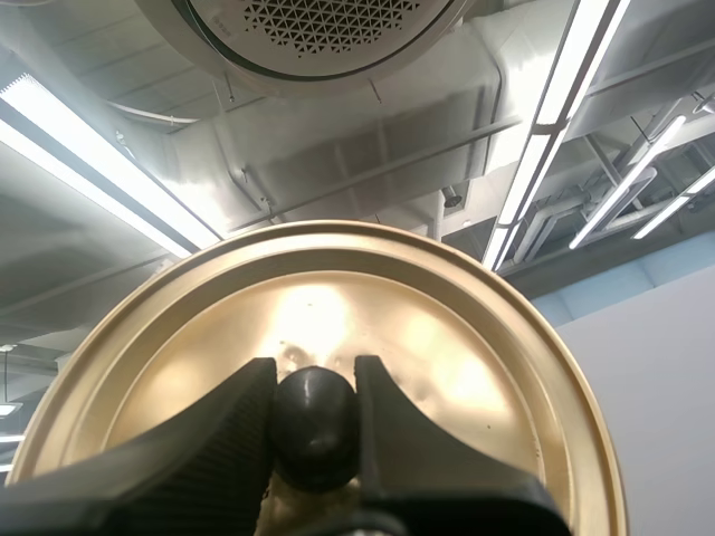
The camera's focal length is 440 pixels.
Estimate the camera's range to the surface at (467, 169). Tell me briefly.
=> About 2.63 m.
How far away does the surface at (654, 503) sit from the point where this was shot? Tell me briefly.
=> Somewhere near 0.48 m.
How far back from the lens is the surface at (308, 192)? Tell me briefly.
=> 2.42 m, roughly.
I need to know which is nearer the camera, the surface at (249, 118) or the surface at (216, 65). Answer in a sentence.
=> The surface at (216, 65) is closest.
Work out how far the surface at (603, 344) is from the camera's viewpoint. Tell me briefly.
=> Somewhere near 0.54 m.
Checking: how far is the surface at (216, 65) from the surface at (249, 118)? Tell me briefly.
=> About 0.89 m.
how far away is the surface at (85, 144) from the camera in this shot
Tell me briefly.
=> 1.52 m from the camera.
